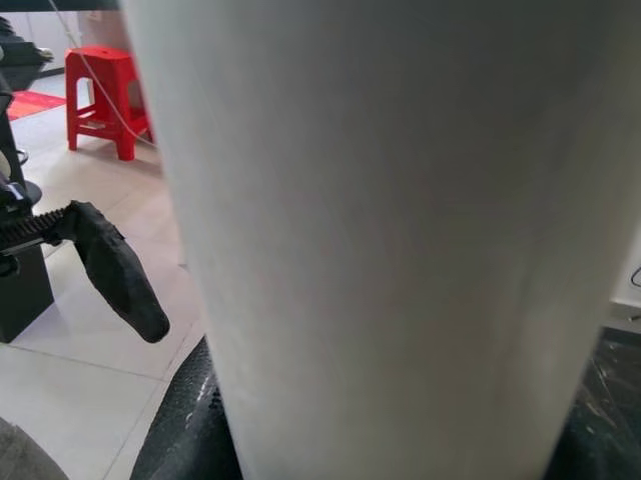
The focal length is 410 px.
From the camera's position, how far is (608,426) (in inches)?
2.40

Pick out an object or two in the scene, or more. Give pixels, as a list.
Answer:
- red stool (103, 88)

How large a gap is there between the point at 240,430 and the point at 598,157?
0.203 ft

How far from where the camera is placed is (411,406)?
0.186 feet

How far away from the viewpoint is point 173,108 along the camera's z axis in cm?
4.9

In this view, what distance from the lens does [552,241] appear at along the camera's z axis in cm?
4.8

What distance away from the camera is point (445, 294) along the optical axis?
5.0 cm

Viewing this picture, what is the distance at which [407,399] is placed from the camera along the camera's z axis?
0.185 ft

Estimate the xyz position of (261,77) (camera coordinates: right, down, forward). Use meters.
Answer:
(-0.006, -0.017, 0.043)

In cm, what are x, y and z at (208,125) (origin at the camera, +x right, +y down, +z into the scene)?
(-1.3, -1.3, 4.7)

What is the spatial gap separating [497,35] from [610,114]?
1.6 cm

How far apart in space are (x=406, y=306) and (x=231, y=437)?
0.119 ft

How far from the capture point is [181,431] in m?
0.060

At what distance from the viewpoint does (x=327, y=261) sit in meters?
0.049
